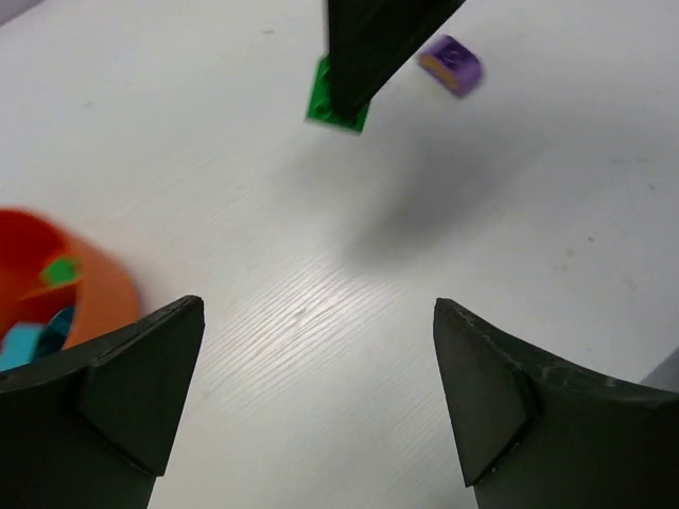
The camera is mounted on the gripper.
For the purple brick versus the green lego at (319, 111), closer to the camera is the green lego.
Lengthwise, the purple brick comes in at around 2 inches.
